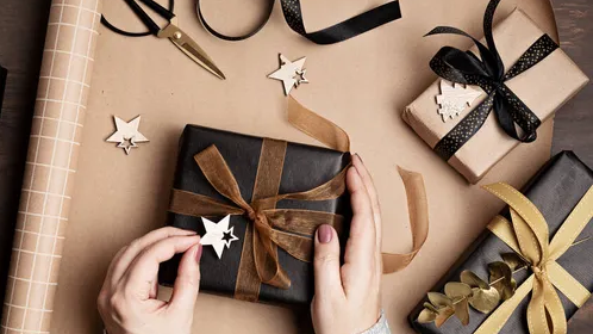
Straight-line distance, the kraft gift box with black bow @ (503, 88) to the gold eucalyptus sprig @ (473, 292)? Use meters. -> roughly 0.206 meters
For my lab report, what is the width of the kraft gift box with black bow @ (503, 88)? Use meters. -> roughly 0.161 meters
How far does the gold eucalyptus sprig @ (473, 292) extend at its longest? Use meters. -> roughly 0.122 meters
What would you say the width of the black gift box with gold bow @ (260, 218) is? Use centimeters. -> roughly 20.3 centimeters
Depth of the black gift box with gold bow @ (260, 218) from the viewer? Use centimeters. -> roughly 104.5 centimeters
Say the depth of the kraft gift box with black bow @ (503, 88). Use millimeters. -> roughly 1080 millimeters
